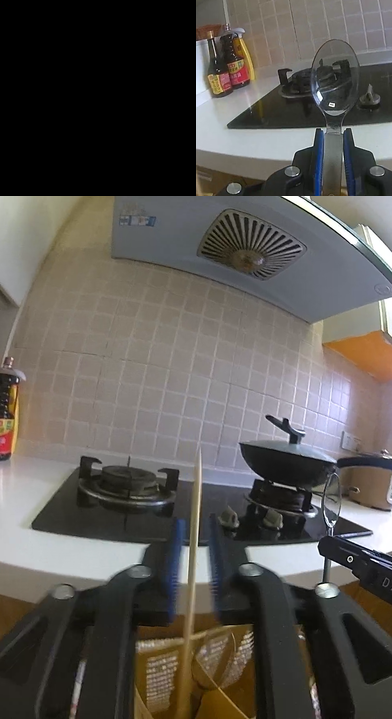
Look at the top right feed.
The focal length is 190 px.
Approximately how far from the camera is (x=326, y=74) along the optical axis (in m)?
0.146

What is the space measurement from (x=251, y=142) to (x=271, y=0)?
0.698 m

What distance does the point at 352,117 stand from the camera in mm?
320

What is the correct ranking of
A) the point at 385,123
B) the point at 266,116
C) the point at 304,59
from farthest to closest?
the point at 304,59 → the point at 266,116 → the point at 385,123

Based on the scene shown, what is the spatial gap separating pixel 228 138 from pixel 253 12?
2.258 ft

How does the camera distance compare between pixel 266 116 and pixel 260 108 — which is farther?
pixel 260 108

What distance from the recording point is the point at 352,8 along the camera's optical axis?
677mm

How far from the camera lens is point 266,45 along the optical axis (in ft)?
2.898

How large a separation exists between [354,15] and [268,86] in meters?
0.450

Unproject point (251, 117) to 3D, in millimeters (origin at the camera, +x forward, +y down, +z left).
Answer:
(443, 47, 104)

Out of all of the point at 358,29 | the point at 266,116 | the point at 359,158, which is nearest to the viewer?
the point at 359,158

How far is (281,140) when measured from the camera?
316 mm

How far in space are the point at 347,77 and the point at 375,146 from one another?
0.141 metres

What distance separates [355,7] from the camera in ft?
2.198

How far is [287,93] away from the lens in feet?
1.733

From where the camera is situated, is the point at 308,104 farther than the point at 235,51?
No

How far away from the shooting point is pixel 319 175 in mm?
78

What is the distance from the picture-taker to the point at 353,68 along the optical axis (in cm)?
13.7

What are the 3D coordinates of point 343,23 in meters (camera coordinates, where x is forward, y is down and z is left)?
(0.714, -0.312, -0.198)

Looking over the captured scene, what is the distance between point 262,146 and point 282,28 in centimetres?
64.9

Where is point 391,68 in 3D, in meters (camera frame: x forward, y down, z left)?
(0.538, -0.094, -0.312)

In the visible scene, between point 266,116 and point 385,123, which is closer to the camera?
point 385,123

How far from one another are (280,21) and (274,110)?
20.76 inches
